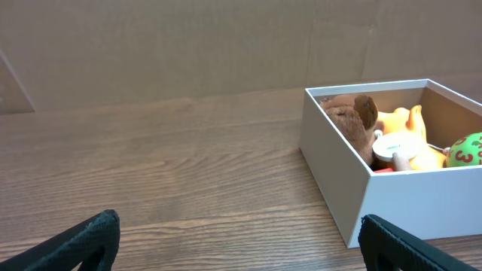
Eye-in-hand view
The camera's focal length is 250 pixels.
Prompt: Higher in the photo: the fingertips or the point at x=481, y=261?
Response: the fingertips

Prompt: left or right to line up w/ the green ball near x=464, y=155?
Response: right

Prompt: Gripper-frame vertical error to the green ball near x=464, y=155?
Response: 5.2 cm down

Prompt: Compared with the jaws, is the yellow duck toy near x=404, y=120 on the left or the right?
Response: right

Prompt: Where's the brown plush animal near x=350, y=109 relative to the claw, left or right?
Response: right

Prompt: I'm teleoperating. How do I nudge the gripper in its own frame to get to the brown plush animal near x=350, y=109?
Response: 12.7 cm to the right / 2.5 cm down / 19.9 cm forward

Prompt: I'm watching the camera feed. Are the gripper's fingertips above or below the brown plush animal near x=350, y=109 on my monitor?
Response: below

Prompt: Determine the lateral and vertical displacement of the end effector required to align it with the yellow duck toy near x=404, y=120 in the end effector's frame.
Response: 22.3 cm to the right / 5.5 cm down

